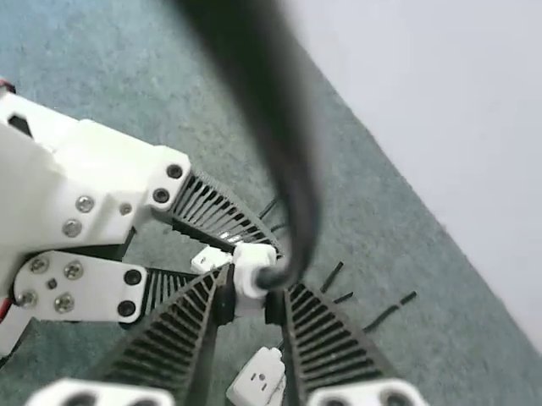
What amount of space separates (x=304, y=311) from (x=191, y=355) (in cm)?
3.3

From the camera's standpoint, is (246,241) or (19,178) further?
(246,241)

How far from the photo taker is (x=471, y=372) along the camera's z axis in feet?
1.41

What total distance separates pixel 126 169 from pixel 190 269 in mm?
245

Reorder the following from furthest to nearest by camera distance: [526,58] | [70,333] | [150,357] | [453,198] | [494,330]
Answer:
[453,198] > [494,330] > [526,58] > [70,333] > [150,357]

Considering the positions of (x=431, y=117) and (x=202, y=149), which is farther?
(x=431, y=117)

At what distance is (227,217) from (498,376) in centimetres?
44.4

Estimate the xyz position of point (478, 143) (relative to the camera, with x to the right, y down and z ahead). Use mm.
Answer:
(252, -77, 487)

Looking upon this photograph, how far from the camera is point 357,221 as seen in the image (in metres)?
0.49

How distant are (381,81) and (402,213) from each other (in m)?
0.20

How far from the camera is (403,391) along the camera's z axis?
0.08 meters

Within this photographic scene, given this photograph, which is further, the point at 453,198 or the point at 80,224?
the point at 453,198

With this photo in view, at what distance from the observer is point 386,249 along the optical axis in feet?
1.58

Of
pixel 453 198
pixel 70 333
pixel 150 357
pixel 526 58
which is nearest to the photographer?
pixel 150 357

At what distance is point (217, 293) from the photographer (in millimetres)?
111

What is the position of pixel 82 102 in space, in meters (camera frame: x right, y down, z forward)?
(-0.220, -0.113, 0.427)

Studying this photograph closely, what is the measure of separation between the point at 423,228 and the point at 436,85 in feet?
0.64

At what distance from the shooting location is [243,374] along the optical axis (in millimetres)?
314

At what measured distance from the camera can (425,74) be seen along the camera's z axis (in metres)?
0.52

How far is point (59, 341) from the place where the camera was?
29.5cm

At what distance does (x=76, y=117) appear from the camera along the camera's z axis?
0.41m

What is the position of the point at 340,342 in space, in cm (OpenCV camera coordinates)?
(1.5, 3.3, 9.2)

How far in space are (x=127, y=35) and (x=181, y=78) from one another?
0.309ft
